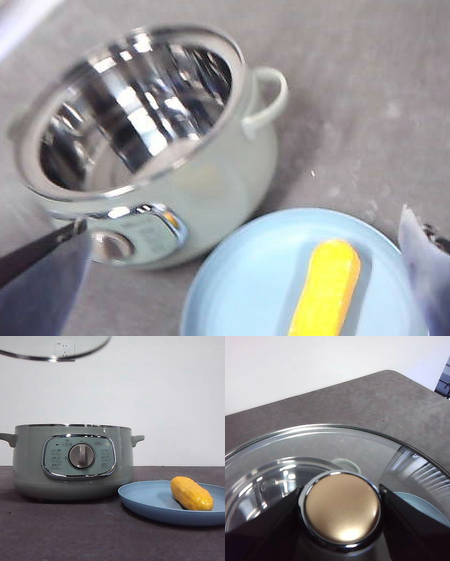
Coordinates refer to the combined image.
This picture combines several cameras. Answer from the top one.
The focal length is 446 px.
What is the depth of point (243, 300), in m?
0.400
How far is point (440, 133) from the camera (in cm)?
46.8
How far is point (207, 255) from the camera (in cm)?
44.6
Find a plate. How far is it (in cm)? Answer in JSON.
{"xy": [241, 305], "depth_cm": 39.7}
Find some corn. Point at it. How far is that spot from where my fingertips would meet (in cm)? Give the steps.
Where the fingertips would meet: pixel (248, 230), depth ≈ 13.4 cm
Corn: pixel (320, 309), depth ≈ 34.1 cm
Ahead = object depth - fingertip depth = 34.1 - 13.4 = 20.7 cm
Right of the fingertips ≈ 5.5 cm
Down from the fingertips ≈ 10.0 cm
Total distance = √(ahead² + right² + down²) = √(20.7² + 5.5² + 10.0²) = 23.6 cm
